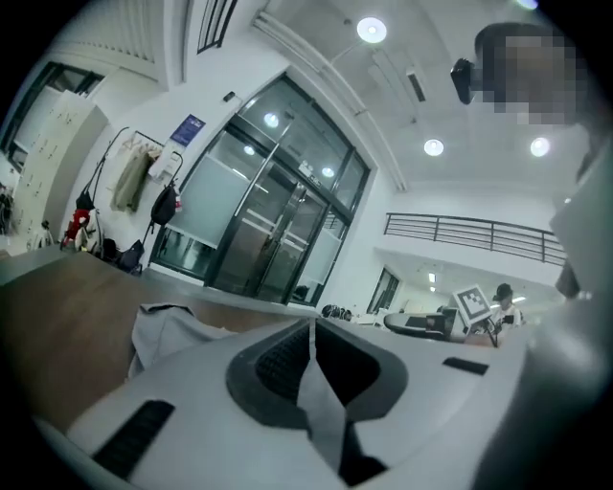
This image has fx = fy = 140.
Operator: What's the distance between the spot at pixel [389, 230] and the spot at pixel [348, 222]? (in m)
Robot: 1.5
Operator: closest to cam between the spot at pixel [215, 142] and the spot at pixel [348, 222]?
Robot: spot at pixel [215, 142]
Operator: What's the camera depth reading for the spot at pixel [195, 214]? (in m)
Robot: 1.8
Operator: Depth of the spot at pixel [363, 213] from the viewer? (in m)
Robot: 3.6
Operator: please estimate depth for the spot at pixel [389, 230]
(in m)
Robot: 4.2
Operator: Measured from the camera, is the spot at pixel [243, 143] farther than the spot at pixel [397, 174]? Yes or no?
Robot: no
